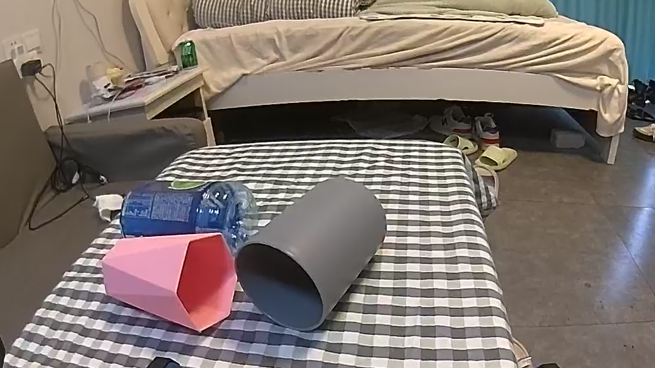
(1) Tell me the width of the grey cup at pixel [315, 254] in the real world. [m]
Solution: Measured across, the grey cup at pixel [315, 254] comes to 0.067 m.
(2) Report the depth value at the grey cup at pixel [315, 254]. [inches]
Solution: Relative to the camera, the grey cup at pixel [315, 254] sits at a depth of 9.6 in.
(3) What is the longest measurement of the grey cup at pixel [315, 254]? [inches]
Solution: The physical length of the grey cup at pixel [315, 254] comes to roughly 4.6 in.
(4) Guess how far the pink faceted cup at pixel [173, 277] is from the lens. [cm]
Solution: From the lens, the pink faceted cup at pixel [173, 277] is about 23.8 cm away.
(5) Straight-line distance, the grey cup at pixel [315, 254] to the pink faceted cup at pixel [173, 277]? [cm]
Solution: In the real scene, the grey cup at pixel [315, 254] and the pink faceted cup at pixel [173, 277] are separated by 9.2 cm, point to point.
